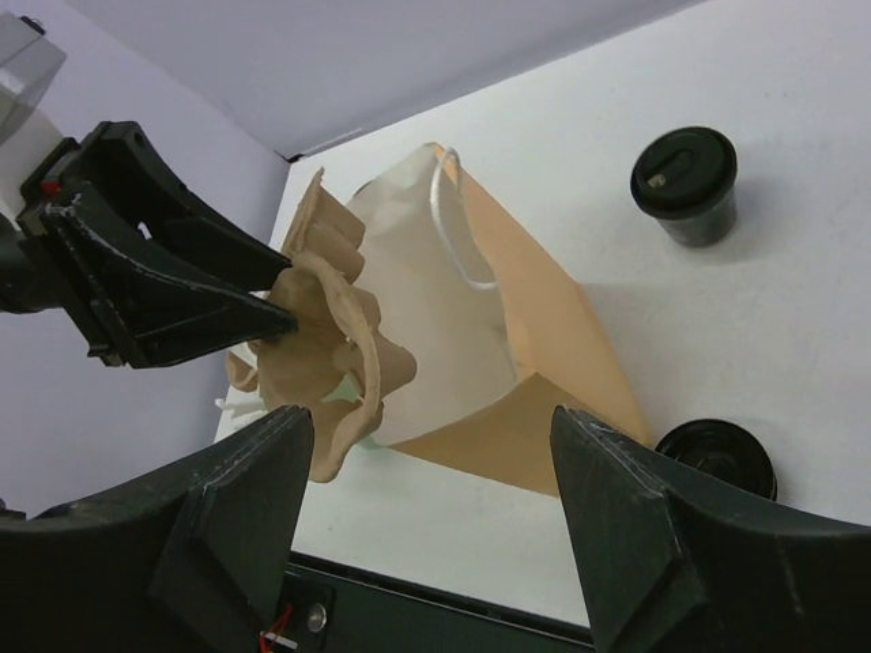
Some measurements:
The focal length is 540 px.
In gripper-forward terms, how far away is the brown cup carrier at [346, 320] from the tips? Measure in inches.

3 in

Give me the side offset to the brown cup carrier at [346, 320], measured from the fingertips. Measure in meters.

Left 0.04 m

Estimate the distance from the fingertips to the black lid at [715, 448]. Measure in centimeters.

36 cm

